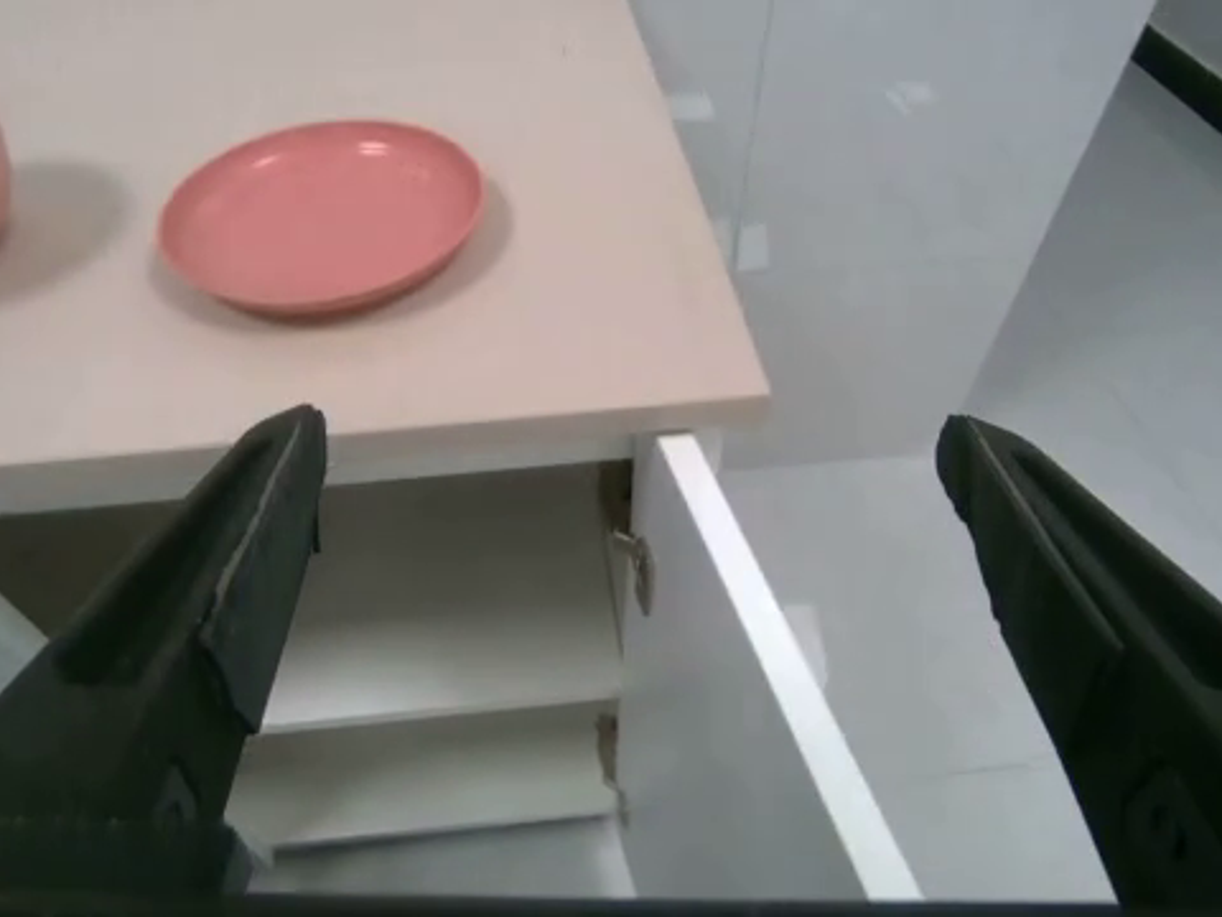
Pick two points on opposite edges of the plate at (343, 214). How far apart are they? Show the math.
Physical span ~ 17.1 cm
Edge pixels: (164, 260), (485, 179)
Span in pixels = sqrt((485 - 164)**2 + (260 - 179)**2) = 331 px
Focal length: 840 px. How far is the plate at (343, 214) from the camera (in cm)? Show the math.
Depth = focal length * physical span / span in pixels = 840 * 17.1 / 331 = 43.4 cm
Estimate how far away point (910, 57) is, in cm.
91.7
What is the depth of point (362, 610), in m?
0.736
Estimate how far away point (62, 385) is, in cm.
38.4
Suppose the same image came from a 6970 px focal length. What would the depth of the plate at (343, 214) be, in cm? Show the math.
Depth = focal length * physical span / span in pixels = 6970 * 17.1 / 331 = 360.1 cm
